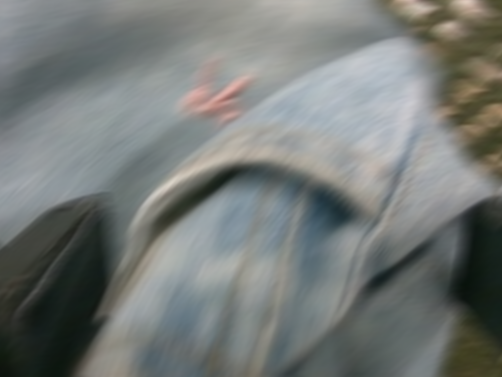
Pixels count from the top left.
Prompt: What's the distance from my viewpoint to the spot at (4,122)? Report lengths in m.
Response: ~0.174 m.

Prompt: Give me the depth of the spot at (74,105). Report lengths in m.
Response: ~0.178 m.

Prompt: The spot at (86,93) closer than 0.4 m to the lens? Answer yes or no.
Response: Yes.

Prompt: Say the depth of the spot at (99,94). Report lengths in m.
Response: ~0.180 m.

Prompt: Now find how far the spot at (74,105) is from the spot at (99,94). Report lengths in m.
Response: ~0.011 m.

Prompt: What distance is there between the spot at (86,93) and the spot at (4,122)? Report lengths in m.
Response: ~0.033 m.

